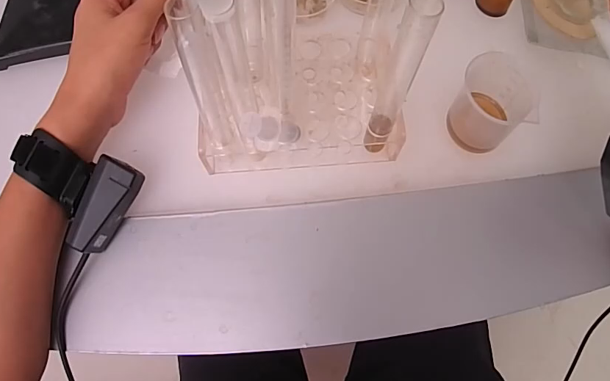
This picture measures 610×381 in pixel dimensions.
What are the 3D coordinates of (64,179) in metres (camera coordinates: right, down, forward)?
(-0.170, -0.004, 0.287)

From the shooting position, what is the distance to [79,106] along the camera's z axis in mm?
280

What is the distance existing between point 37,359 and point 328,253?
0.786 ft

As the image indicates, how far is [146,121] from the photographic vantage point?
0.340 metres

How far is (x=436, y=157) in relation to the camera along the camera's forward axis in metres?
0.332

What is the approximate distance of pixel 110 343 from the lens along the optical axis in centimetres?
30.1

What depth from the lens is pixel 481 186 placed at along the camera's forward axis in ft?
1.079

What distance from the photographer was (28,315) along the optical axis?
27.0 cm

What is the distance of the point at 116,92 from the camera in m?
0.296

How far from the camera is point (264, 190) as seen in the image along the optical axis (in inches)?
13.01

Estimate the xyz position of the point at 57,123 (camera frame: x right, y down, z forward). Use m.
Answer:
(-0.172, -0.042, 0.277)

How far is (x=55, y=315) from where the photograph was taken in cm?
30.0

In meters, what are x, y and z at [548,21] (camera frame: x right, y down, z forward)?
(0.233, -0.160, 0.369)
